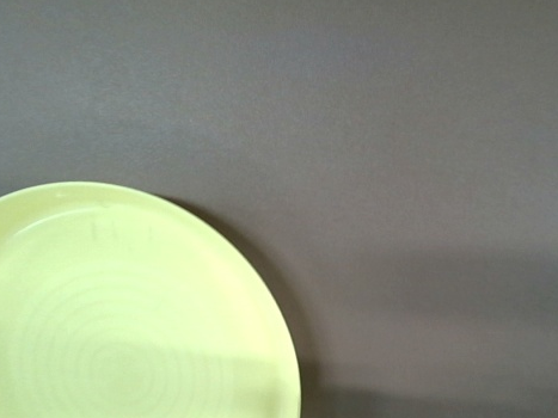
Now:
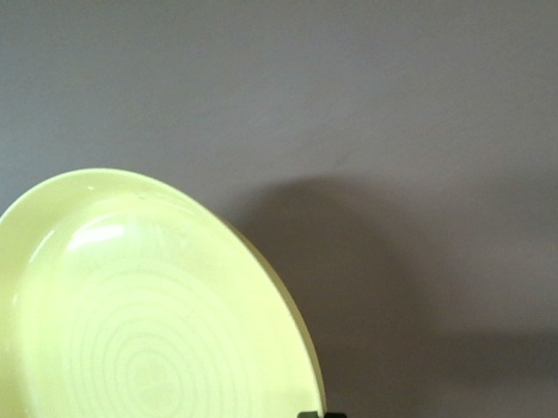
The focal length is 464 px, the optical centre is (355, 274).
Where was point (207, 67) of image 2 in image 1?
out of view
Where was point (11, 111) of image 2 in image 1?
out of view
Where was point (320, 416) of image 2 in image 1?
on the gripper
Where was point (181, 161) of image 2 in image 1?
out of view
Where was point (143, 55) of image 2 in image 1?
out of view
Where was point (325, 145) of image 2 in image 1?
out of view
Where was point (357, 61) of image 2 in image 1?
out of view
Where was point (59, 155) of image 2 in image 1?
out of view
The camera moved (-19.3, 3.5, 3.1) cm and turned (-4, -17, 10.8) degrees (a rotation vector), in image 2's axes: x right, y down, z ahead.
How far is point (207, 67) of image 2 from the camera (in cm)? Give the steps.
In image 1: out of view, so can't triangulate
Depth by eye ≈ 25.7 cm
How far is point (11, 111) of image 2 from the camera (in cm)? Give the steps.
In image 1: out of view, so can't triangulate
Depth by eye ≈ 30.4 cm
